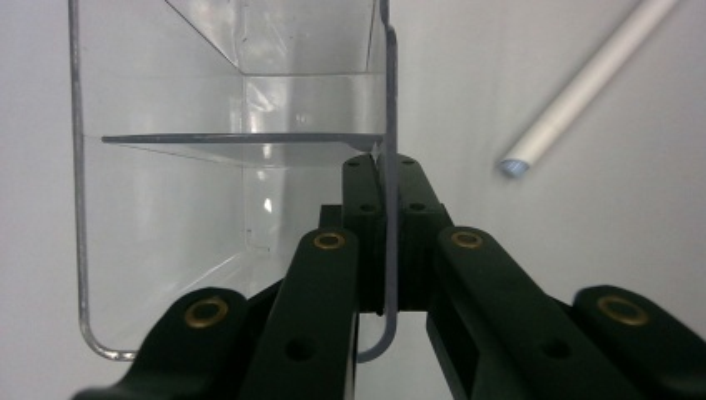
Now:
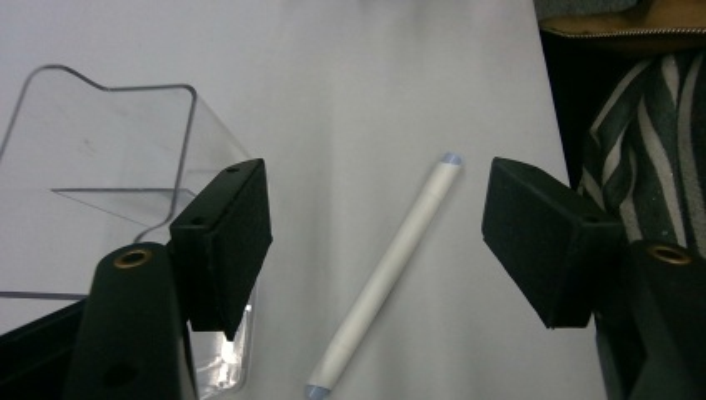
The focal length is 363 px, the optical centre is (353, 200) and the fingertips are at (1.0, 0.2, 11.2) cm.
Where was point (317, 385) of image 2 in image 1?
[522, 160]
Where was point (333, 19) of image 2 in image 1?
out of view
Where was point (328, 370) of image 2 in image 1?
[535, 148]
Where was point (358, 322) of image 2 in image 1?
[574, 106]
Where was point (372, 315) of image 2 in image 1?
[585, 104]
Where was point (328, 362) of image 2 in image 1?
[537, 140]
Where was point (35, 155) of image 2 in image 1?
out of view
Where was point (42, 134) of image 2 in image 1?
out of view
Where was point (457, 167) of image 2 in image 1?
out of view
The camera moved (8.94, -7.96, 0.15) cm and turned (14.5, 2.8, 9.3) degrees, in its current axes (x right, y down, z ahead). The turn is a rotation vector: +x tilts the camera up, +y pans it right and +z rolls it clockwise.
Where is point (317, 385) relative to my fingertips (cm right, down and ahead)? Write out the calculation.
Match in image 1: (522, 160)
Lens distortion: small
Without the rotation = (522, 160) rotated by (-14.5, -2.8, -9.3) degrees = (499, 227)
Disparity in x = 499 − 317 = 182 px
Pixels from centre = 499 − 353 = 146 px
Depth = (focal length × move right − pixels from centre × move ahead) / disparity = (363 × 8.94 − 146 × 0.15) / 182 = (3245.22 − 21.9) / 182 = 3223.32 / 182 = 17.7 cm
Right of the camera = (x − centre x) × depth / focal length = (317 − 353) × 17.7 / 363 = -1.8 cm
Down from the camera = (y − centre y) × depth / focal length = (385 − 200) × 17.7 / 363 = 9.0 cm
From the fingertips = (right, down, depth) − fingertips = (-1.8, 9.0, 17.7) − (1.0, 0.2, 11.2) = (-2.8, 8.8, 6.5) cm
Between the fingers? no
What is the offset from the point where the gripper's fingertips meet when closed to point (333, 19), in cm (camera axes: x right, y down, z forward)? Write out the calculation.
Match in image 1: out of view, so can't triangulate
Depth by eye ≈ 25.7 cm
Right of the camera = (x − centre x) × depth / focal length = (333 − 353) × 25.7 / 363 = -1.4 cm
Down from the camera = (y − centre y) × depth / focal length = (19 − 200) × 25.7 / 363 = -12.8 cm
From the fingertips = (right, down, depth) − fingertips = (-1.4, -12.8, 25.7) − (1.0, 0.2, 11.2) = (-2.4, -13.0, 14.5) cm
Between the fingers? no
